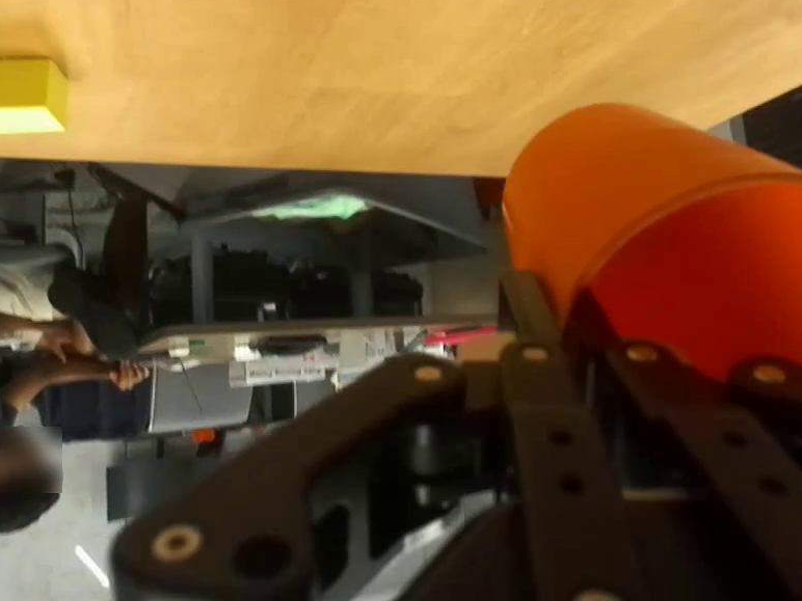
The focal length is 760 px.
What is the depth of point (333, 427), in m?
0.106
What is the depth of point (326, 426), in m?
0.106
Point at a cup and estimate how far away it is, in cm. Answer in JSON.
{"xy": [668, 175], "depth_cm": 14.8}
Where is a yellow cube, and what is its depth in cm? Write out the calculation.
Location: (18, 96)
Edge pixels: (18, 58), (18, 134)
Apparent size = 134 − 58 = 76 px
True size ≈ 3.5 cm
Distance = focal length × true size ÷ apparent size = 760 × 3.5 ÷ 76 = 35.0 cm
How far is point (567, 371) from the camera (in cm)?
12.3
